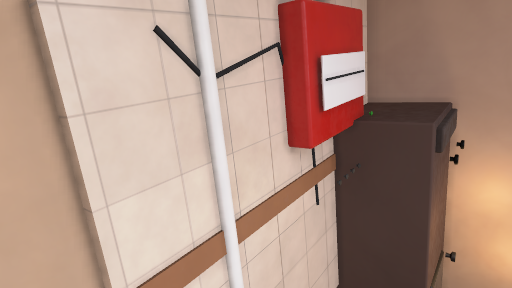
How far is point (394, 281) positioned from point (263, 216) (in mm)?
991

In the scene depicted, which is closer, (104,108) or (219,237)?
(104,108)

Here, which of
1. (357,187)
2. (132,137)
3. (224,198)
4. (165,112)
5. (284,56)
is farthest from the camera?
(357,187)

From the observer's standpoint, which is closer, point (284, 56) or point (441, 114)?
point (284, 56)

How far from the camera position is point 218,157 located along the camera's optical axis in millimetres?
955

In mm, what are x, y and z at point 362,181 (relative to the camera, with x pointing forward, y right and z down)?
(1637, 570, 201)

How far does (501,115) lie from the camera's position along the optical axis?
67.02 inches

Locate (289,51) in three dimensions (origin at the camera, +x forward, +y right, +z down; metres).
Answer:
(1.196, 0.131, -0.362)

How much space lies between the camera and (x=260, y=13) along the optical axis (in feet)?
3.608

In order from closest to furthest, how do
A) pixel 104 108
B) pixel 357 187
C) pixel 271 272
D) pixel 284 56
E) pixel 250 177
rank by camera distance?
pixel 104 108
pixel 250 177
pixel 284 56
pixel 271 272
pixel 357 187

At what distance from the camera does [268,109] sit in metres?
1.185

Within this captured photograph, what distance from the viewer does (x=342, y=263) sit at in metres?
1.859

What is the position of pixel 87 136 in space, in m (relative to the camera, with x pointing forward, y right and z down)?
(0.668, -0.368, -0.016)

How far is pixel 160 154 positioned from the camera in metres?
0.818

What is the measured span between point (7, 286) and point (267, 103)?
0.898 meters

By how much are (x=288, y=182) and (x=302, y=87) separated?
419 mm

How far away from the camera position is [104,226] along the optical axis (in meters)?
0.714

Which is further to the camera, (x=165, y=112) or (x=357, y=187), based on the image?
(x=357, y=187)

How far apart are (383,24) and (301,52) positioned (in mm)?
1088

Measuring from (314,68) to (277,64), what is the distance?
14.7cm

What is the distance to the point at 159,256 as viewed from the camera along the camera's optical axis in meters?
0.841

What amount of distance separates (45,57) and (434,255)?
195.4cm

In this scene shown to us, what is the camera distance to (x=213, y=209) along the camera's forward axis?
3.254 feet
